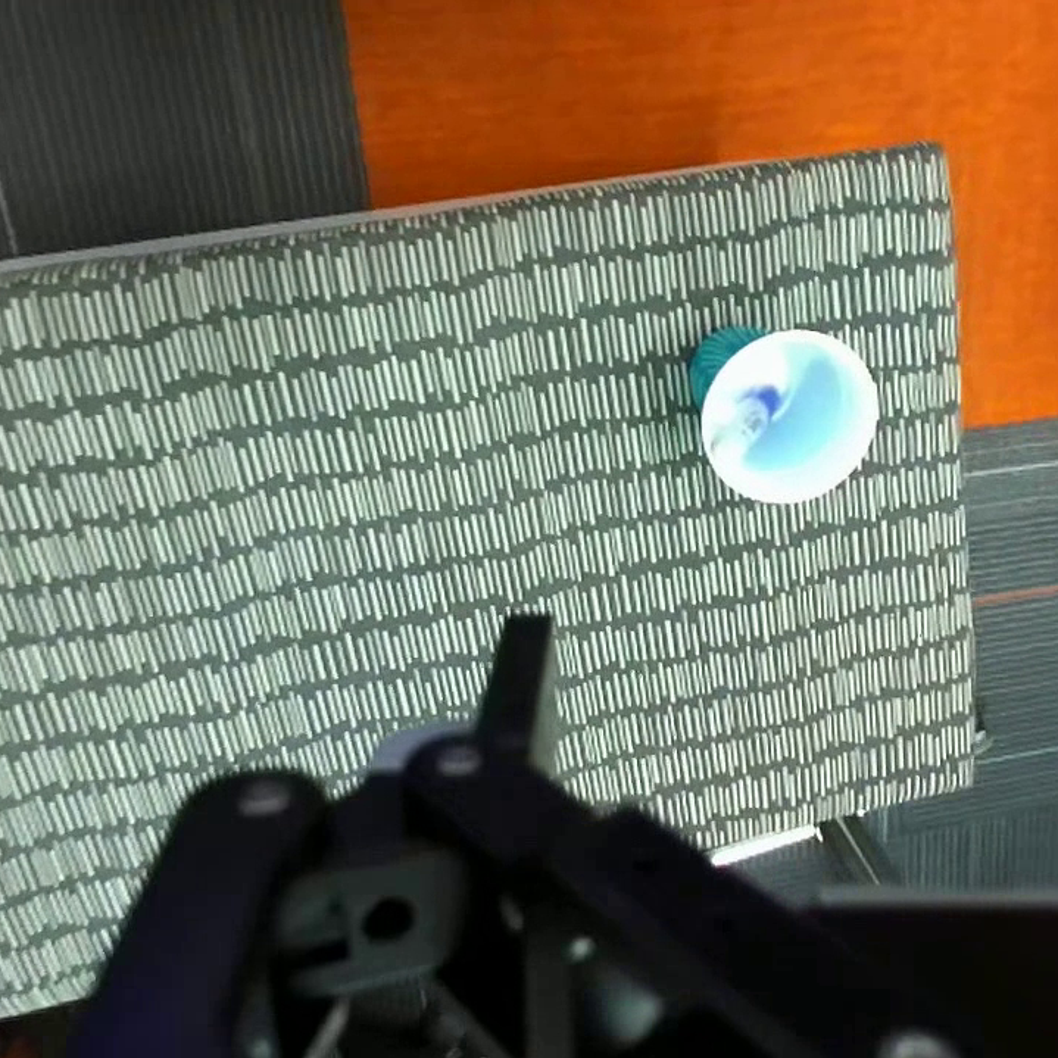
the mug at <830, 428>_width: 3.8 in
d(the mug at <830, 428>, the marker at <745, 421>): 2.0 in
